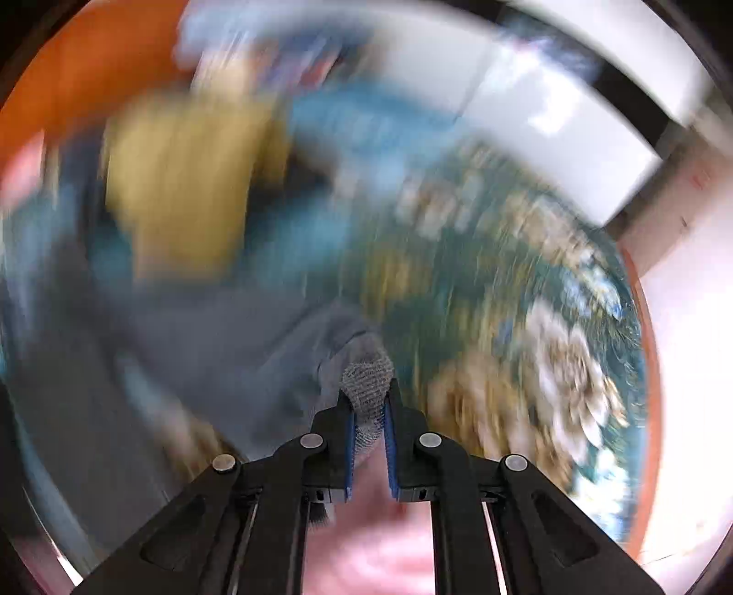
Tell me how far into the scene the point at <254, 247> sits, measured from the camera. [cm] 33.5 centimeters
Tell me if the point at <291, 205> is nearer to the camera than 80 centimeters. Yes
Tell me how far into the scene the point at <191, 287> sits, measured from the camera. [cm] 28.1 centimeters
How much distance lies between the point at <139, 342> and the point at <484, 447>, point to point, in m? 0.397 meters
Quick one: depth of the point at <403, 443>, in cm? 7.8 centimeters
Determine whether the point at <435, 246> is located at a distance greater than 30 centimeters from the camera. Yes
